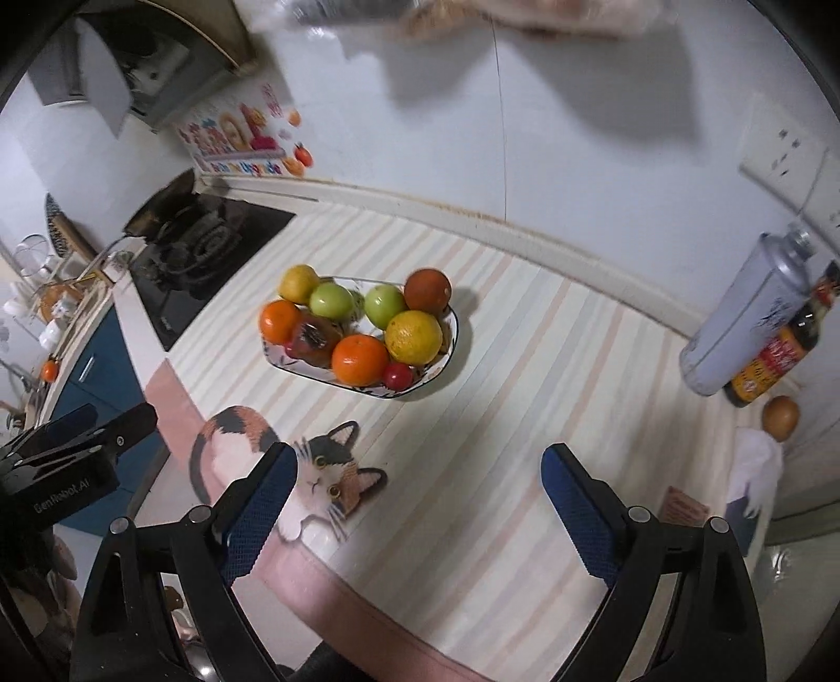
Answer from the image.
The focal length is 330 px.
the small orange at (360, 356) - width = 6.0 centimeters
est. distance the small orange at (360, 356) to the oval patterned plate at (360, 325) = 9.6 centimeters
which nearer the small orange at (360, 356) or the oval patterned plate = the small orange
